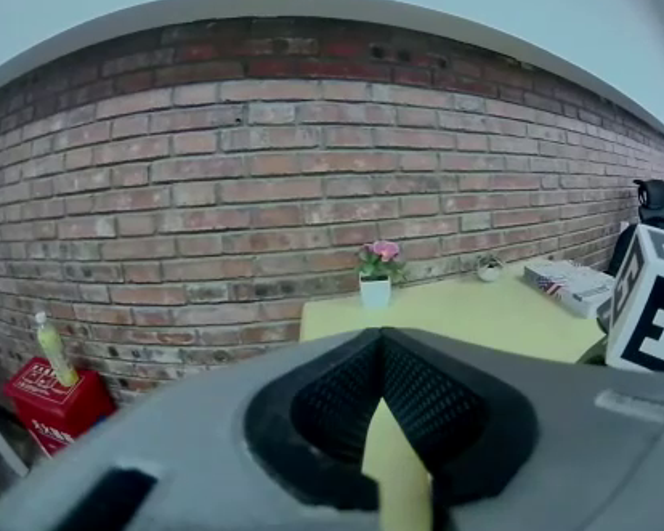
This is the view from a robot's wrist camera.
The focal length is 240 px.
From the viewpoint of this photo, pixel (295, 368) is 8.5 cm away.
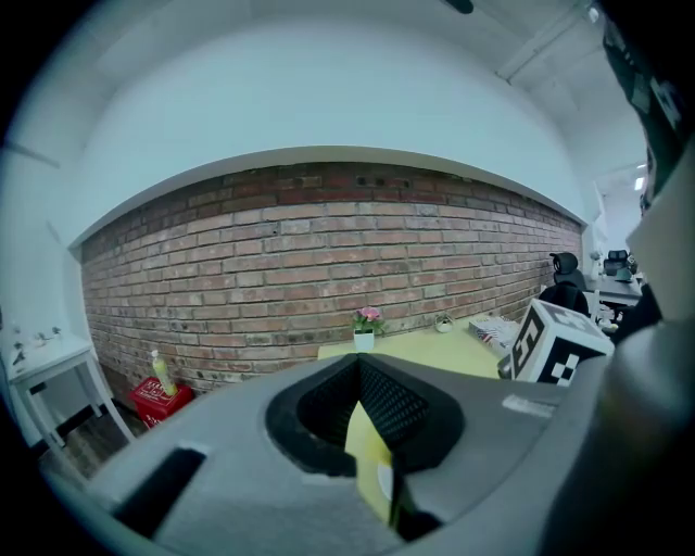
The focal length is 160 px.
From the viewpoint of this photo, pixel (321, 217) is 57.6 cm away.
